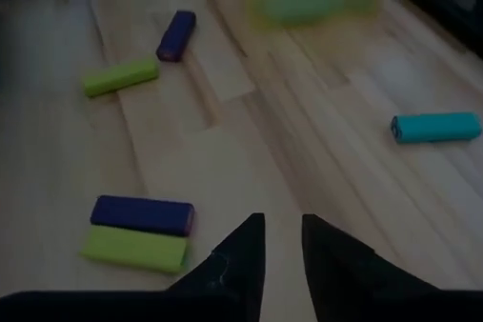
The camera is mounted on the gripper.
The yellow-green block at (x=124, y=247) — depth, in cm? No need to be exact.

22 cm or so.

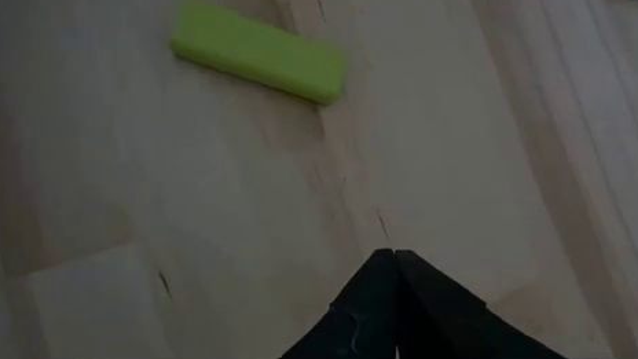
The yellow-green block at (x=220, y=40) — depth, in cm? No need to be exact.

19 cm or so.

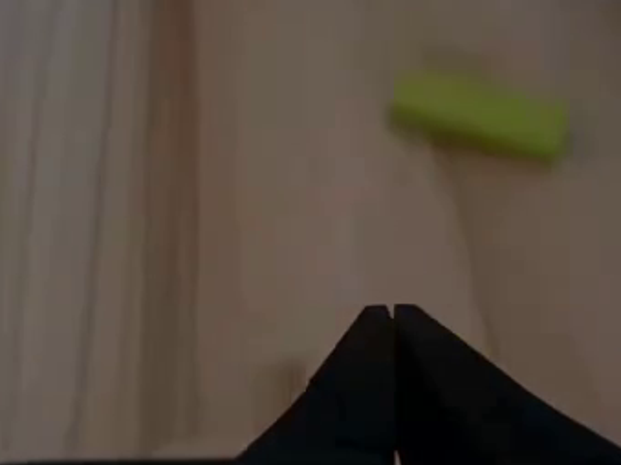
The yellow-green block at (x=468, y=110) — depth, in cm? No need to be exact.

26 cm or so.

